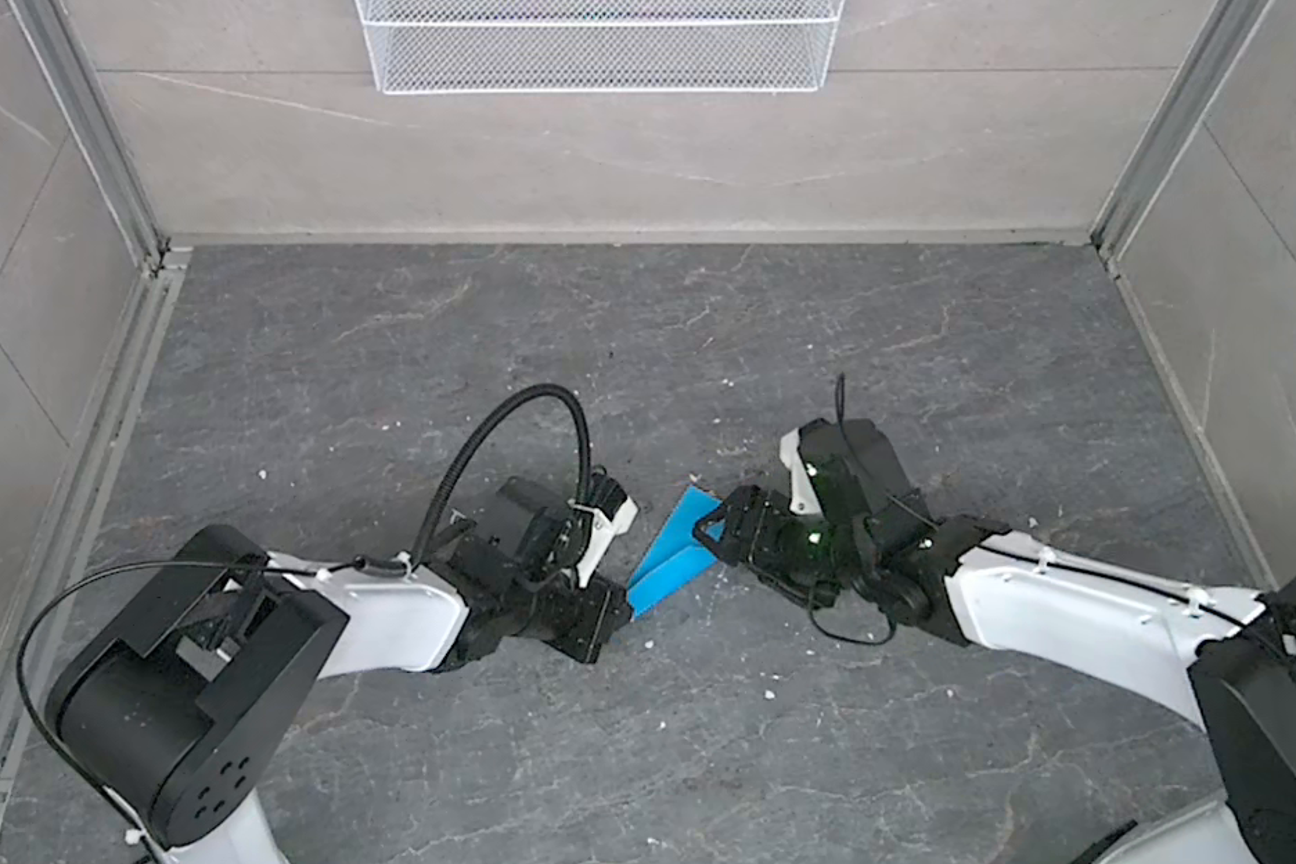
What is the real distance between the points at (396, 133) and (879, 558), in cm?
72.9
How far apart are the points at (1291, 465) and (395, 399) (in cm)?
90.1
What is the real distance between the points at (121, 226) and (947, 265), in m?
1.001
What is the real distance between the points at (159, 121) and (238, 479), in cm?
43.0
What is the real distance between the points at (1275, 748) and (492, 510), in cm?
49.1
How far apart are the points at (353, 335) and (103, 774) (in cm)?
70.2
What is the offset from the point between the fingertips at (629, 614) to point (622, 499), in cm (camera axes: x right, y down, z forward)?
-0.8, -11.4, -5.3
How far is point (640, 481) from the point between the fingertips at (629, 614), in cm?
14.6
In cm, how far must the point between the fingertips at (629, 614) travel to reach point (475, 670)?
14.6
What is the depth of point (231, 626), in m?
0.531
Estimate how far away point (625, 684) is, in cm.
88.9
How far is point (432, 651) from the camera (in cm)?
66.3
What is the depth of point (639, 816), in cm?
81.9
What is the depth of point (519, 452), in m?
1.044
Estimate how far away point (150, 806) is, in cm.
45.8
